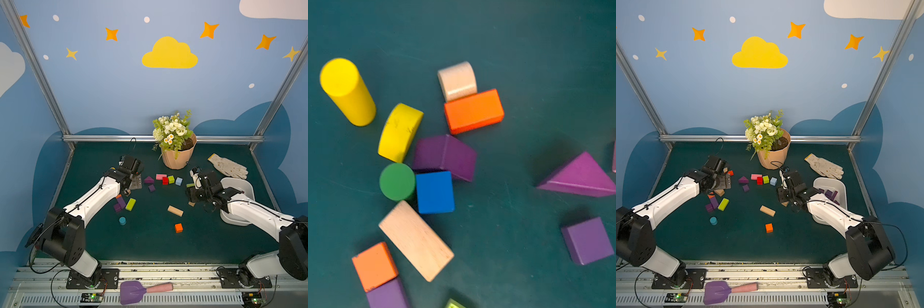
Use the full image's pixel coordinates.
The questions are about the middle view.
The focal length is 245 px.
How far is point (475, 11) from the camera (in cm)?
25.3
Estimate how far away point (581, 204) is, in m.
0.222
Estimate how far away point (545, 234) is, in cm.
22.0
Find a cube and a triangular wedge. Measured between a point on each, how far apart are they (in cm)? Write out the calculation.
Cube: at (586, 240), depth ≈ 20.4 cm
Triangular wedge: at (579, 177), depth ≈ 19.7 cm
Difference across the image ≈ 5.0 cm
Depth difference = 20.4 - 19.7 = 0.7 cm
Straight-line distance = sqrt(difference across the image^2 + depth difference^2) = sqrt(5.0^2 + 0.7^2) = 5.0 cm
